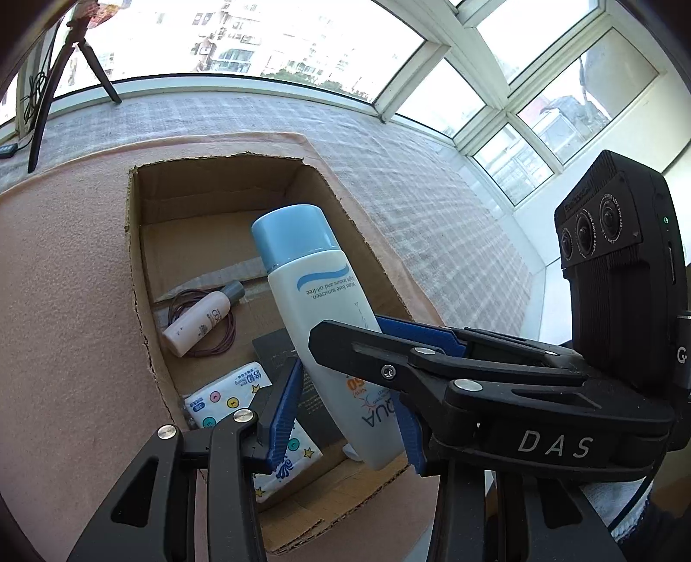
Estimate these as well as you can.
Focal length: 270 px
Seen from the camera, pixel (429,367) lies at a depth of 8 centimeters.
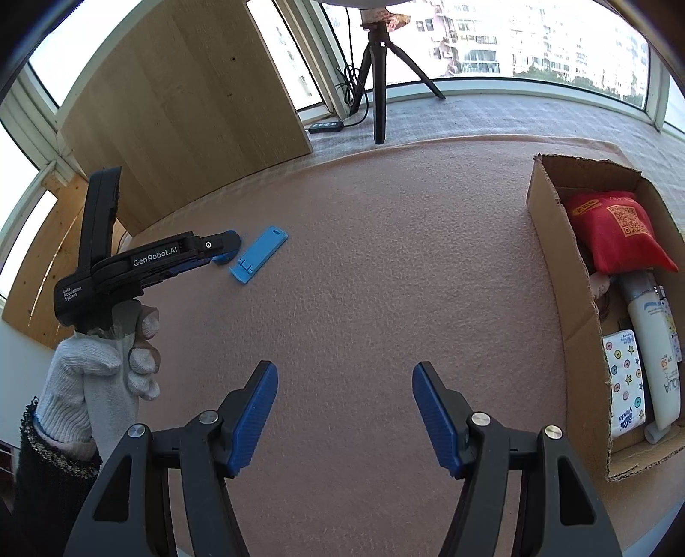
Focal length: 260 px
Seen from the camera, pixel (377,167) lies at a depth of 31 centimeters.
